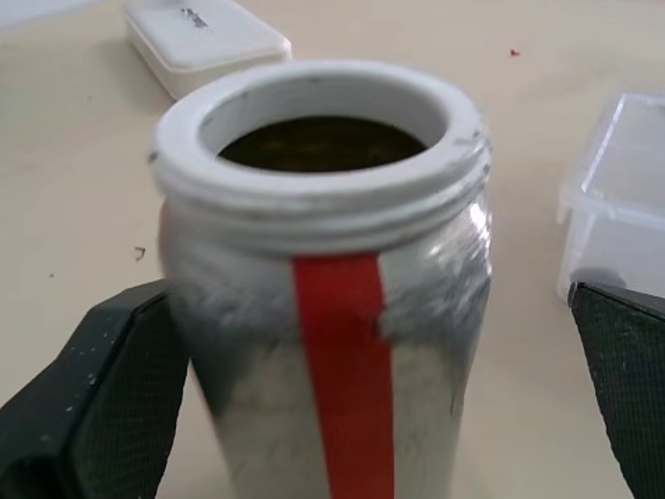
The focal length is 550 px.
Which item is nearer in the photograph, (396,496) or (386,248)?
(386,248)

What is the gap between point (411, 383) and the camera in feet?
0.236

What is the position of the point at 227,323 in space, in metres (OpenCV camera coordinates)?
(-0.012, 0.009, 0.065)

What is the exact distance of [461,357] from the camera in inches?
3.12

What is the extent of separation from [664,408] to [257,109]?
68 mm

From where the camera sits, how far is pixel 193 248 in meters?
0.064

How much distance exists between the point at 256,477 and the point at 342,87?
5.8 centimetres

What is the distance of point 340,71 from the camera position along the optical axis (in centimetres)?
7.7

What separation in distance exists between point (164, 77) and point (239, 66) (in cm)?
5.2

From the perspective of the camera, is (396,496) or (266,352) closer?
(266,352)

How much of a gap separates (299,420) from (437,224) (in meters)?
0.031

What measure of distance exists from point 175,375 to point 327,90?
0.049m

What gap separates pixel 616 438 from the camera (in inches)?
3.26

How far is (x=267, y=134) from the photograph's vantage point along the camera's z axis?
0.260 ft

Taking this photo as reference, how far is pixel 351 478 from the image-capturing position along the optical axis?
8.1 centimetres

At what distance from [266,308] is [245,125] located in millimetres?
28

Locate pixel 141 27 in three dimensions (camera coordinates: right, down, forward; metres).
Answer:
(-0.145, -0.170, 0.424)

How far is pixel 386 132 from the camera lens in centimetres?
7.9

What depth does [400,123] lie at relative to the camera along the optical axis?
0.077m

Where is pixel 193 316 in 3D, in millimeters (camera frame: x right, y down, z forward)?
(-17, 8, 67)
